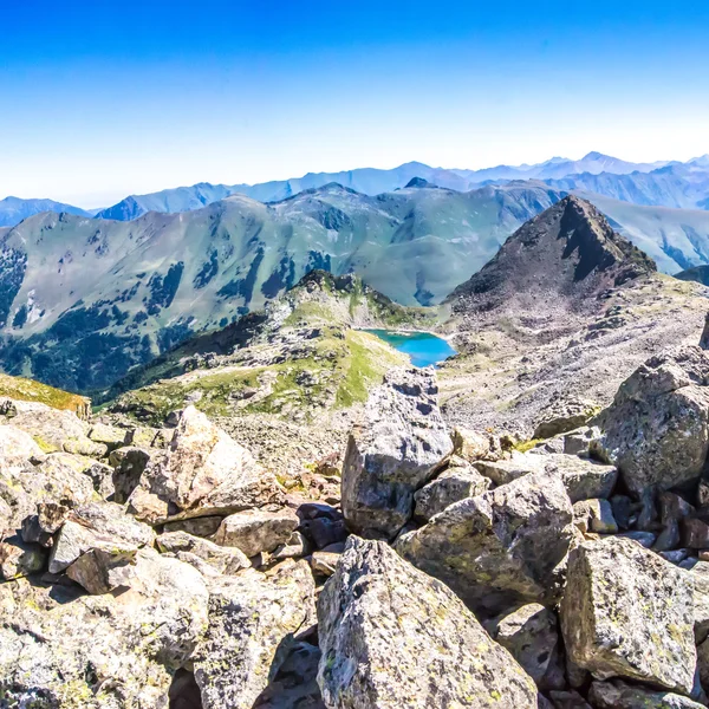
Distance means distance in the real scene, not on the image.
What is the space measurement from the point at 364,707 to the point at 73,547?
7838 millimetres

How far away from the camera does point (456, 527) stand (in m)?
13.7

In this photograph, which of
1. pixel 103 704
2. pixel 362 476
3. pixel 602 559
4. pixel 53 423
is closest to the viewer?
pixel 103 704

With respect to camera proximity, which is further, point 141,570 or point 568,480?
point 568,480

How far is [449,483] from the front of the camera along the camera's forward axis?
1614cm

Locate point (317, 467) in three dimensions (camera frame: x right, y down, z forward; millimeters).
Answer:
(-2151, 6521, 29609)

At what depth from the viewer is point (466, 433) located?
21156 mm

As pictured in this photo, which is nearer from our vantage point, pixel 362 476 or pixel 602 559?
pixel 602 559

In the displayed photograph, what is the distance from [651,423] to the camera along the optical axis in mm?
18922

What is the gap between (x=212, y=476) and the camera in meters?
18.9

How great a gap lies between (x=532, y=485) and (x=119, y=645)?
10869 mm

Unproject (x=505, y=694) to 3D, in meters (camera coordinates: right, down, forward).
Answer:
(2.87, 6.46, 9.75)

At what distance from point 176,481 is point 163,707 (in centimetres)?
834

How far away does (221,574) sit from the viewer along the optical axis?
14211mm

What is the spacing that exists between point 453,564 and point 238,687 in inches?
238

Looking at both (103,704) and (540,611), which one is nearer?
(103,704)

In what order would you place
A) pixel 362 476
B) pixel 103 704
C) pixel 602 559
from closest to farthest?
pixel 103 704 → pixel 602 559 → pixel 362 476

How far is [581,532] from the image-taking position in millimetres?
16641

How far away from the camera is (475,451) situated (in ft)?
66.3

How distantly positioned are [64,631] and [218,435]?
34.2 ft

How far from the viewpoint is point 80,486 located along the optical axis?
16438 mm

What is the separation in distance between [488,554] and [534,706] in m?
3.95

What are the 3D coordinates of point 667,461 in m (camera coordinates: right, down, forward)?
(11.02, 3.77, 18.06)
